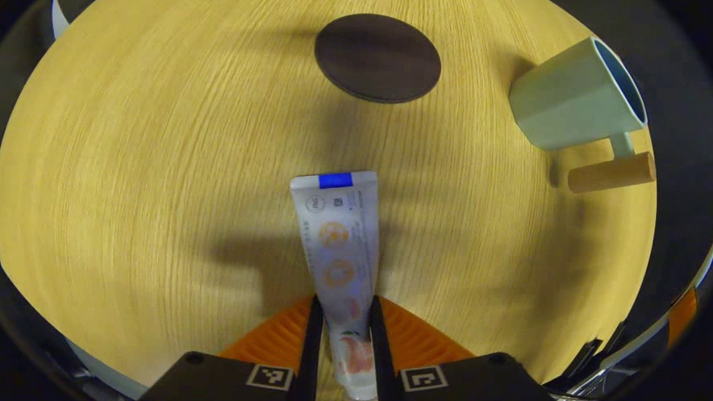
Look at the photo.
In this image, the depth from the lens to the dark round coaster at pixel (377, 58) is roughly 16.1 cm.
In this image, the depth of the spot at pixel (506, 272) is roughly 17.5 cm.
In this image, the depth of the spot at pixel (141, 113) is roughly 13.3 cm.
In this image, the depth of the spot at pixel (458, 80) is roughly 17.4 cm.
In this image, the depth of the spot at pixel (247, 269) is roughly 14.7 cm.
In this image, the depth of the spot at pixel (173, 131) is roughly 13.8 cm.
